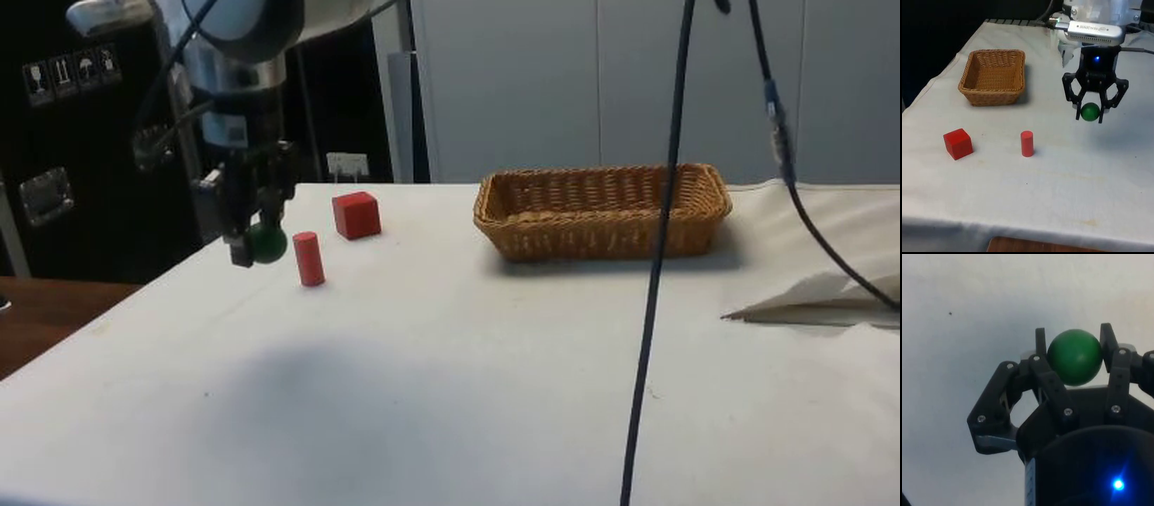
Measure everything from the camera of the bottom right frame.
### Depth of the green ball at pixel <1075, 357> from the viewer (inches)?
~7.9 inches

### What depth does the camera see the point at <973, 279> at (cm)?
~32.6 centimeters

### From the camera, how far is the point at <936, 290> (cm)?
~33.2 centimeters

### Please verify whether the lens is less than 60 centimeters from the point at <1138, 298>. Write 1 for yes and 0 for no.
1

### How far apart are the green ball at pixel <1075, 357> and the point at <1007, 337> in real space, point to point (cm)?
~17.0 centimeters

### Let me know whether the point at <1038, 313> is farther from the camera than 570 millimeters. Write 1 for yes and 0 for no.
0

